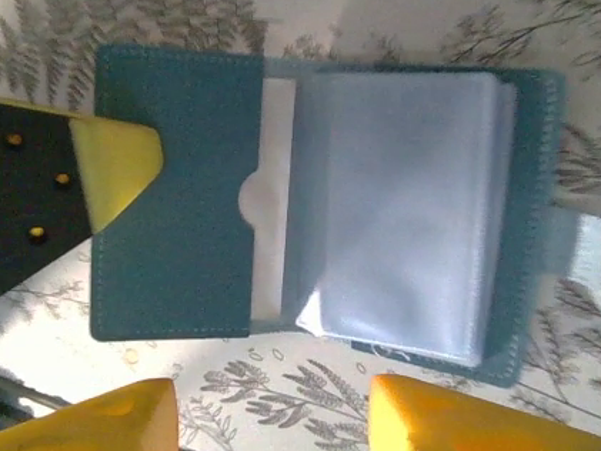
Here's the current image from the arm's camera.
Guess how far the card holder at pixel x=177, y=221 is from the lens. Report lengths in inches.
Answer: About 7.7 inches.
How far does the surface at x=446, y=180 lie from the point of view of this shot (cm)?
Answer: About 18.1 centimetres.
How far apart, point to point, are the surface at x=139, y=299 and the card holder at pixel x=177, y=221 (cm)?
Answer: About 3.0 centimetres.
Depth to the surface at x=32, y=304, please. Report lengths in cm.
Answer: About 27.8 centimetres.
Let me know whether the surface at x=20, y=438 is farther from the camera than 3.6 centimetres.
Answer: Yep.
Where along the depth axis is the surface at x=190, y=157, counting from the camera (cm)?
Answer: About 19.3 centimetres.
